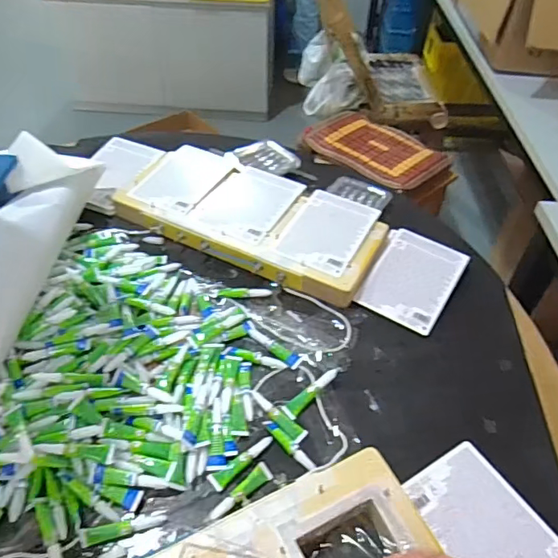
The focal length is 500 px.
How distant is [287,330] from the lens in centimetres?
68.9

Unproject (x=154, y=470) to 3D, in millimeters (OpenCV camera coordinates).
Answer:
(-132, 204, 536)

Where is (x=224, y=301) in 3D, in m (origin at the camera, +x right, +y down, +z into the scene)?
(-0.077, 0.031, 0.719)

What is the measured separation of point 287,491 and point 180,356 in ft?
0.697

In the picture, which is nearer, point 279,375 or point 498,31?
point 279,375

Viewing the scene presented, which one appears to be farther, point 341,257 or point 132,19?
point 132,19

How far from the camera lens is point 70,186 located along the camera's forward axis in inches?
29.76

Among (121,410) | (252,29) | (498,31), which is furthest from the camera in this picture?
(252,29)

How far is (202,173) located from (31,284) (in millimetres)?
356

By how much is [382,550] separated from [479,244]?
1851mm

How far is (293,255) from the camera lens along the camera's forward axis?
0.740 metres

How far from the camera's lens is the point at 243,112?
2514 mm

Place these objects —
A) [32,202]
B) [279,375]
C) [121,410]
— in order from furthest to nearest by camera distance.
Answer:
1. [32,202]
2. [279,375]
3. [121,410]

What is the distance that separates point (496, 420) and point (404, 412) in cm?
11.1

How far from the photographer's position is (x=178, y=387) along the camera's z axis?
23.75 inches

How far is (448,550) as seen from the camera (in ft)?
1.667

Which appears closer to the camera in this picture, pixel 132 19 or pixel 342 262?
pixel 342 262

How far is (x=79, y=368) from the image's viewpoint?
604 mm

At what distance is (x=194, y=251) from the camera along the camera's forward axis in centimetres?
79.7

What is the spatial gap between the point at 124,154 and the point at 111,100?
181.2 cm

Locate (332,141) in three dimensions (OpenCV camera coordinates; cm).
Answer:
(14.0, -35.9, 132.1)

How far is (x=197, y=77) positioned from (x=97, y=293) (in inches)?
79.80

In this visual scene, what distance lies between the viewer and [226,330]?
67.5 cm
